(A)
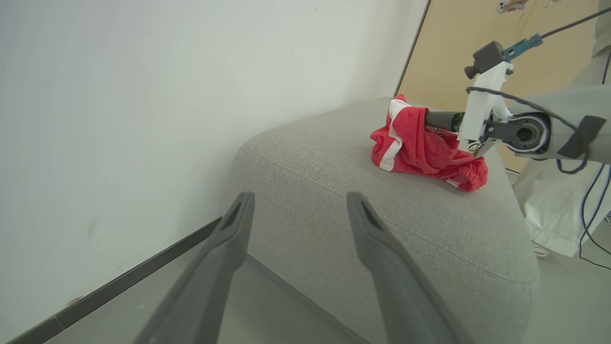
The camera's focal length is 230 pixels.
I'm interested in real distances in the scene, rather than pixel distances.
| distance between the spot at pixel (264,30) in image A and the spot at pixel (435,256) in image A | 50.7 centimeters |
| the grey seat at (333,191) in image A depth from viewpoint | 35.6 centimeters |
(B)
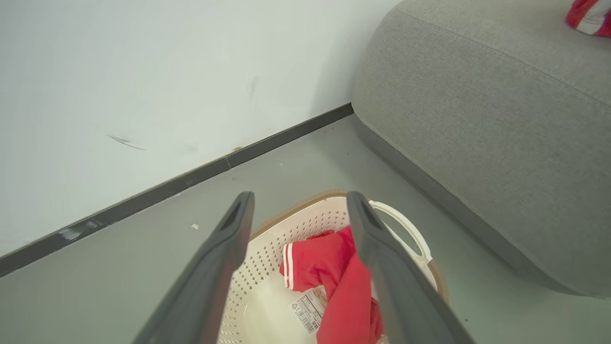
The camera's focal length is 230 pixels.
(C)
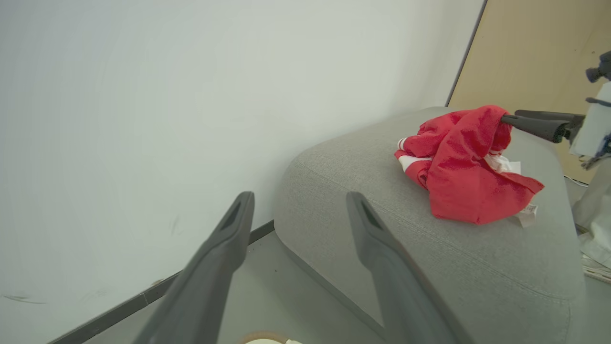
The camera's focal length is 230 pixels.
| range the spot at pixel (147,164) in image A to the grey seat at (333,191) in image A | 32.8 centimeters |
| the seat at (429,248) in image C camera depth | 33.6 centimeters |
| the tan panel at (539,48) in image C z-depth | 122.0 centimeters |
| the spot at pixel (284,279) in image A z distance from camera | 42.7 centimeters |
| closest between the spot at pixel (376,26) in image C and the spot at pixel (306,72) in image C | The spot at pixel (306,72) in image C |
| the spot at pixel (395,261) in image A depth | 7.1 centimeters |
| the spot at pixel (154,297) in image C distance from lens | 50.8 centimeters |
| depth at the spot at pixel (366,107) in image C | 83.4 centimeters |
